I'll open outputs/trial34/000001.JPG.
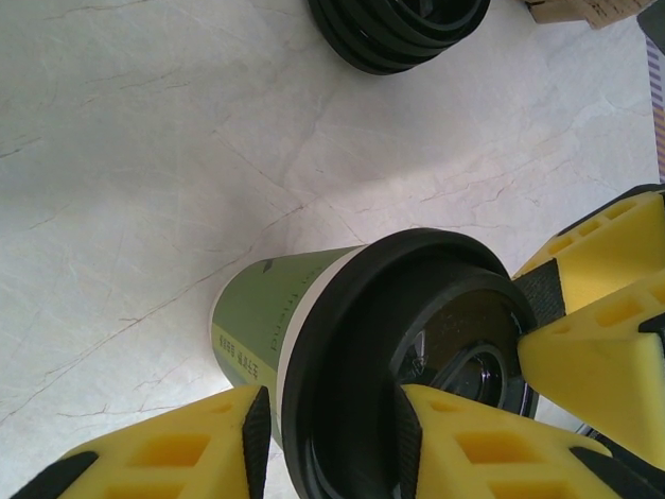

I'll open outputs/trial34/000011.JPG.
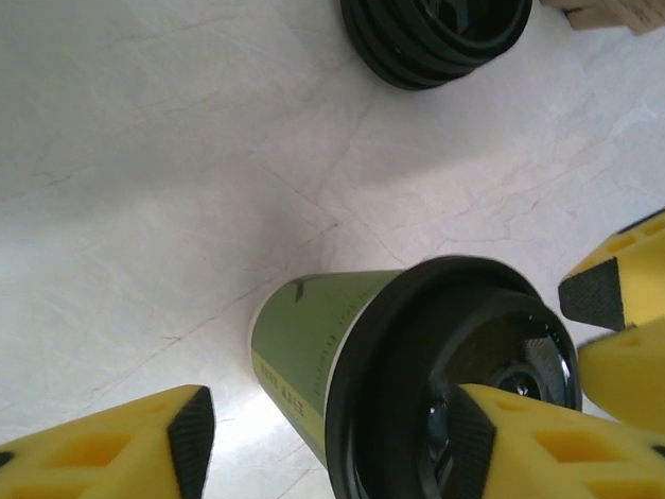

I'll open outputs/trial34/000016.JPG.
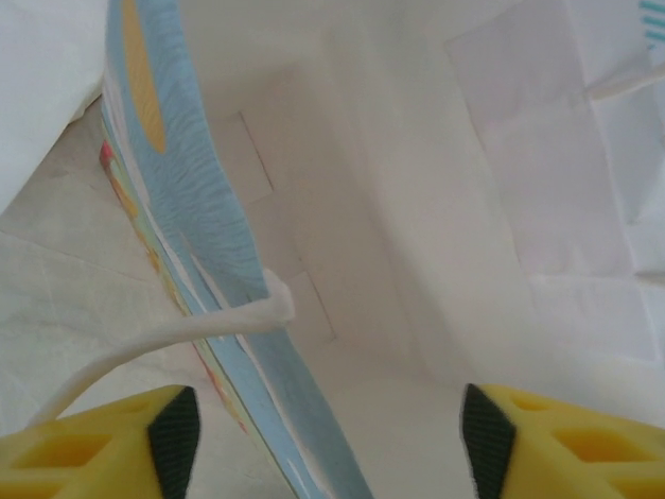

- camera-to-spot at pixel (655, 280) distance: 138 mm
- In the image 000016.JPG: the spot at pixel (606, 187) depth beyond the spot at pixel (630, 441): 73 mm
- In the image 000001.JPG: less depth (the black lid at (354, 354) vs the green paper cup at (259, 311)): the black lid
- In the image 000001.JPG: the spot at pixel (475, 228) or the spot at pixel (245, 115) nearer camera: the spot at pixel (245, 115)
